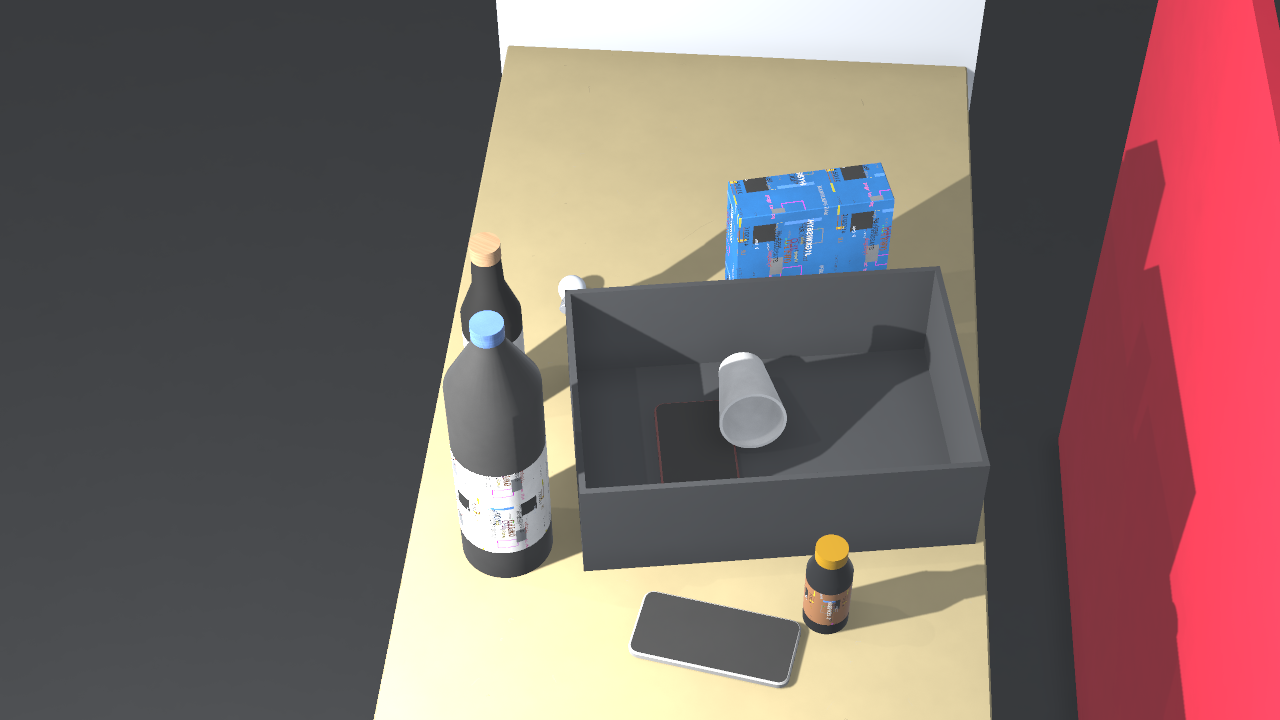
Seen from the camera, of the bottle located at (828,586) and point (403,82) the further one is point (403,82).
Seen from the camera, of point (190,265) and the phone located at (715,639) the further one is point (190,265).
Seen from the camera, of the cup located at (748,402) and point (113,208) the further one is point (113,208).
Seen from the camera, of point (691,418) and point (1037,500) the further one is point (1037,500).
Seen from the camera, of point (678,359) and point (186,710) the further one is point (186,710).
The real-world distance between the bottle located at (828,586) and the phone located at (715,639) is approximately 12 centimeters.
